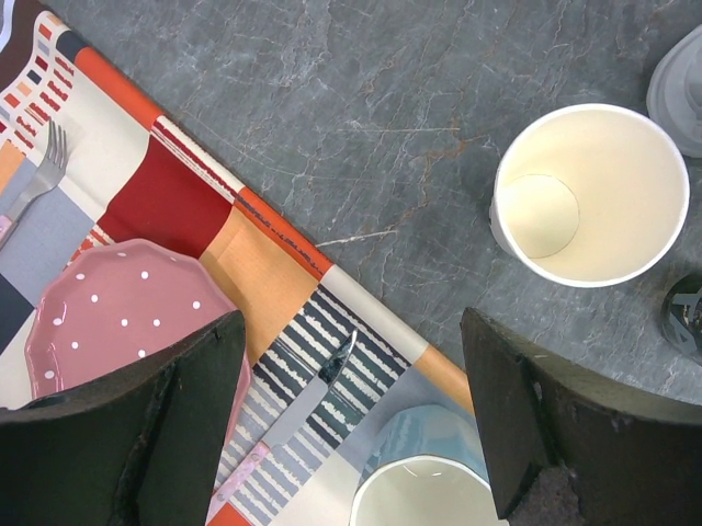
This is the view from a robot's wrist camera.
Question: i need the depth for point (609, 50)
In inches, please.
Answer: 12.0 in

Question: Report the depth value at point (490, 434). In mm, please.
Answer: 117 mm

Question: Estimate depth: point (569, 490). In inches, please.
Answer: 2.9 in

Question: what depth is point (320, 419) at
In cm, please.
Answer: 33.7 cm

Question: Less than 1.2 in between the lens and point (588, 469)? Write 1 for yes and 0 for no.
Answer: 0

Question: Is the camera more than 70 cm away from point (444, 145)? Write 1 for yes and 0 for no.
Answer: 0

